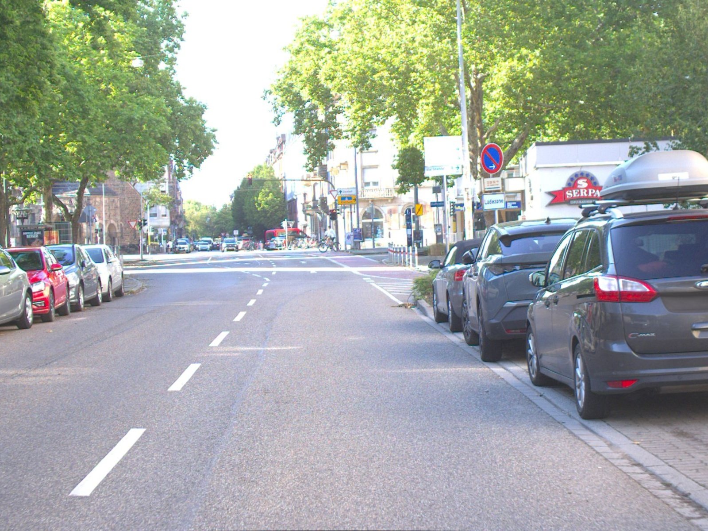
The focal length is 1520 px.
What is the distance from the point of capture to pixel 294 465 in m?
10.1

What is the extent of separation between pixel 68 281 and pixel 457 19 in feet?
127

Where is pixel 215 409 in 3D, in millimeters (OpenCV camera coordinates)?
(-1201, 1234, 13112)

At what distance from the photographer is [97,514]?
8.22 metres

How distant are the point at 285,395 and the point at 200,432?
2.67 metres

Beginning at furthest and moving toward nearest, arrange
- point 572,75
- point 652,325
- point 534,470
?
point 572,75
point 652,325
point 534,470

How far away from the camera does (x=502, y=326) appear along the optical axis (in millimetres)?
17329

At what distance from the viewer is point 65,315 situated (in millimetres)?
28193

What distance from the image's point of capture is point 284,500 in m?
8.76

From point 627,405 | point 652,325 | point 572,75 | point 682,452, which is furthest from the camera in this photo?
point 572,75

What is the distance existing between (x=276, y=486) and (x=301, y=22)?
223ft

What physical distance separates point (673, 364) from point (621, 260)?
0.93 m

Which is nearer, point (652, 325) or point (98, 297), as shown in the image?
point (652, 325)

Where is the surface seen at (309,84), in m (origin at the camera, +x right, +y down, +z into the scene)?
(-2.17, -8.81, 74.20)

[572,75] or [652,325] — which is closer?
[652,325]

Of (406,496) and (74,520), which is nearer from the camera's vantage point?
(74,520)

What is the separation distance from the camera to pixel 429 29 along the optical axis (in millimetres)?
62857

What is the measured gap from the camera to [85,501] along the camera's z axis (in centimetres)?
857

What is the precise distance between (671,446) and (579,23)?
54632 mm

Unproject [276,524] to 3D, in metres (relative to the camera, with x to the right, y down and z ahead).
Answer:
(-0.41, 1.37, 8.06)

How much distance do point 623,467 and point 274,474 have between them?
2320 millimetres

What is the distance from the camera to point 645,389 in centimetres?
1152

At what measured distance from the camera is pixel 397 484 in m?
9.30
